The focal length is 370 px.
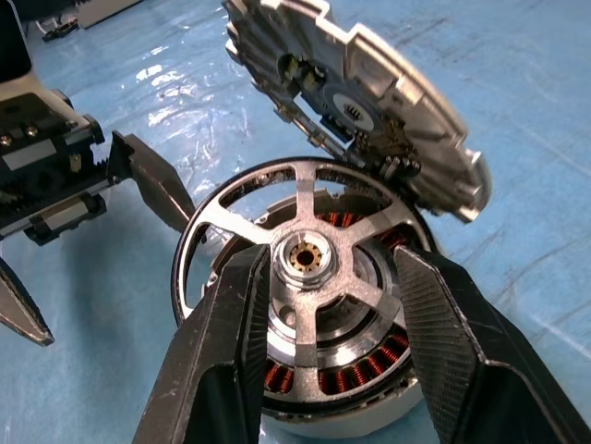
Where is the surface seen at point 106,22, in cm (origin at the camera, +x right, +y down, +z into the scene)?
(-33.5, -36.2, 65.2)

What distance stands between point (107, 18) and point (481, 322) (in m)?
0.781

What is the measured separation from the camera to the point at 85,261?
0.733 feet

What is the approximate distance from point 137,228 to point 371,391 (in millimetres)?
182

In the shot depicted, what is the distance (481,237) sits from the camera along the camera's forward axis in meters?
0.160

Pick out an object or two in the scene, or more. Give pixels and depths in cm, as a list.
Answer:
- grey toothed lid [369,101]: 9.8 cm
- spoked rotor [304,255]: 12.1 cm

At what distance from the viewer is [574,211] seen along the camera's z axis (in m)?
0.157

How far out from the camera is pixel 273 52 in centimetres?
11.2

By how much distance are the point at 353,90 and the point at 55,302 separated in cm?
20.3

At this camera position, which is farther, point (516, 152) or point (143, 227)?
point (143, 227)

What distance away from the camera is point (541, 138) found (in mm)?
192

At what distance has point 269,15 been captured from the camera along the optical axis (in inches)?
3.82

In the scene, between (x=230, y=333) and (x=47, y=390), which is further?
(x=47, y=390)

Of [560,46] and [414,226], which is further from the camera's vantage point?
[560,46]

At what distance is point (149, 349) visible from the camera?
6.61 inches

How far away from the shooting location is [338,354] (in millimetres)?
113

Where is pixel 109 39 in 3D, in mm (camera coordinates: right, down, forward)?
(-295, -297, 583)
